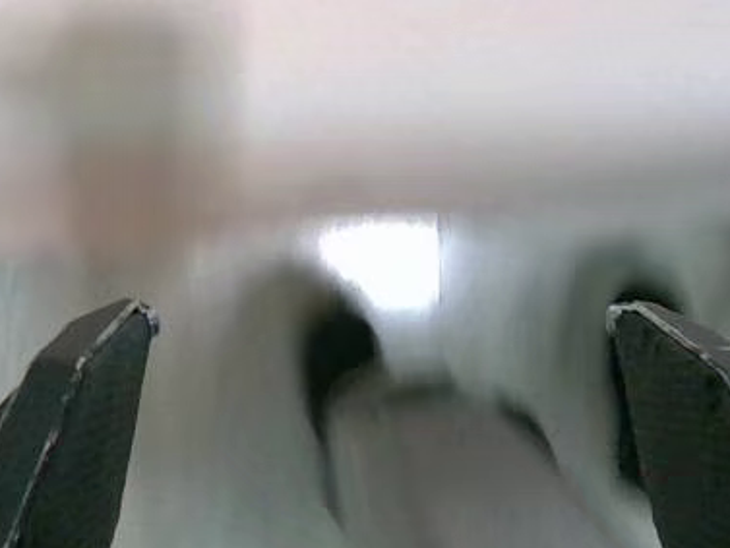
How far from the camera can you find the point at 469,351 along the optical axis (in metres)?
0.658

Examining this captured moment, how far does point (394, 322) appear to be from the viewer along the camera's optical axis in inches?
25.81

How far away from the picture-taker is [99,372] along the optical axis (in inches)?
3.44

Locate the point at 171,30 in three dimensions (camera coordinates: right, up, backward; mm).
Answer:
(-46, 58, -184)

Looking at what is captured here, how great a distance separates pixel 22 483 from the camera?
0.072m

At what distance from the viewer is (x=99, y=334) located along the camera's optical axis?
9.2 centimetres

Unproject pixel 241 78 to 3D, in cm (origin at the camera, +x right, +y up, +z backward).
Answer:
(-3.1, 4.9, -19.3)

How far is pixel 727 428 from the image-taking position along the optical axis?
0.278ft

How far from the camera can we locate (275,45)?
19.1cm

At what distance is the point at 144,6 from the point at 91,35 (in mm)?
14

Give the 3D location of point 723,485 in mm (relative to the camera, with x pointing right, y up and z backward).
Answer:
(37, -22, -85)

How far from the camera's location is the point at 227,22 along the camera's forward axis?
186mm

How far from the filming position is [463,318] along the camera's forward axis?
0.653 meters
